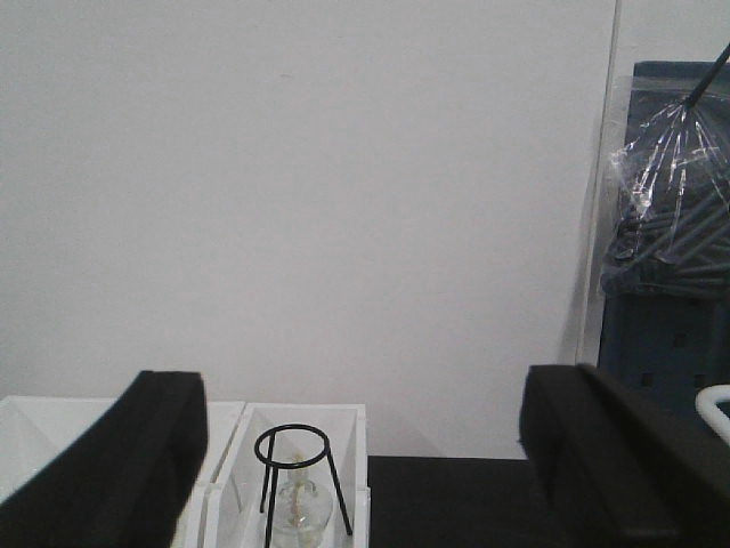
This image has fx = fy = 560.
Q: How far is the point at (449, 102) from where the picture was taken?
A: 71.7 centimeters
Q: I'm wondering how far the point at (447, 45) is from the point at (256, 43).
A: 23.8 centimeters
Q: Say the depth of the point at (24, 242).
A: 76.6 centimeters
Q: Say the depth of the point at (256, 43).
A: 70.5 centimeters
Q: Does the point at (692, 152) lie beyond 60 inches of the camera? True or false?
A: false
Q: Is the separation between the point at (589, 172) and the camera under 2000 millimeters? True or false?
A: true
